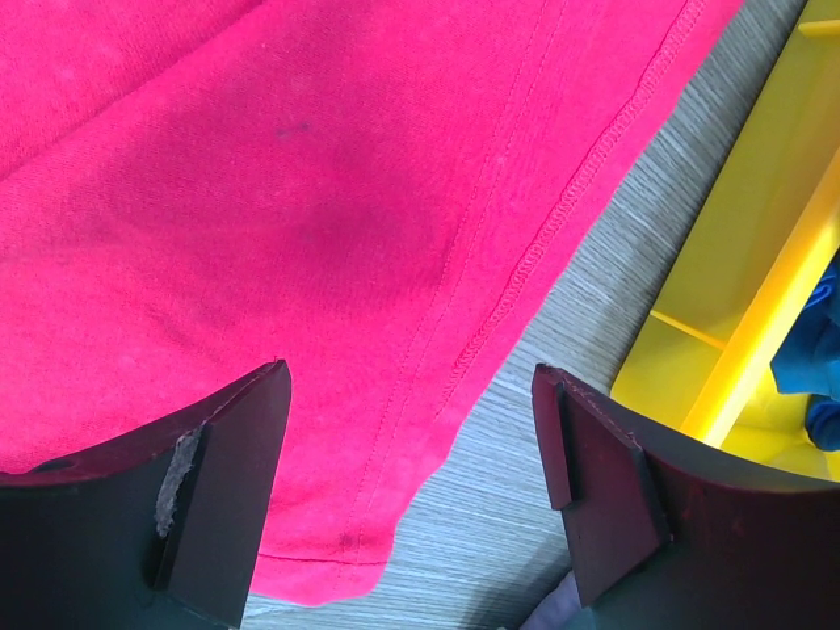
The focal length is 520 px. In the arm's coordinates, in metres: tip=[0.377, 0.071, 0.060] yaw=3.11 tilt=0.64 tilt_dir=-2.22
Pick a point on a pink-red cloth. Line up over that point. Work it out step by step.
Pink-red cloth: at (351, 190)
Going straight down, the gripper lands at: (367, 324)
Offset right in the image ~ -0.006 m
Offset up in the image ~ 0.048 m
Image right, in the arm's axes = (cos(yaw), sin(yaw)) = (cos(3.11), sin(3.11)) = (-1.000, 0.032)
Image up, in the arm's axes = (-sin(yaw), cos(yaw)) = (-0.032, -1.000)
Move = offset right * image right + offset up * image up = -0.006 * (-1.000, 0.032) + 0.048 * (-0.032, -1.000) = (0.004, -0.048) m
New position = tip + move = (0.377, 0.071) + (0.004, -0.048) = (0.381, 0.023) m
Distance to move = sqrt(0.004**2 + (-0.048)**2) = 0.048 m
Lined up before the move (within 0.02 m)? 0.048 >= 0.02, so no
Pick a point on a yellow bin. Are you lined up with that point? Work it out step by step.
Yellow bin: at (763, 242)
Going straight down, the gripper lands at: (367, 324)
Offset right in the image ~ 0.146 m
Offset up in the image ~ 0.027 m
Image right, in the arm's axes = (cos(yaw), sin(yaw)) = (cos(3.11), sin(3.11)) = (-1.000, 0.032)
Image up, in the arm's axes = (-sin(yaw), cos(yaw)) = (-0.032, -1.000)
Move = offset right * image right + offset up * image up = 0.146 * (-1.000, 0.032) + 0.027 * (-0.032, -1.000) = (-0.147, -0.022) m
New position = tip + move = (0.377, 0.071) + (-0.147, -0.022) = (0.230, 0.049) m
Distance to move = sqrt((-0.147)**2 + (-0.022)**2) = 0.149 m
Lined up (within 0.02 m)? 0.149 >= 0.02, so no
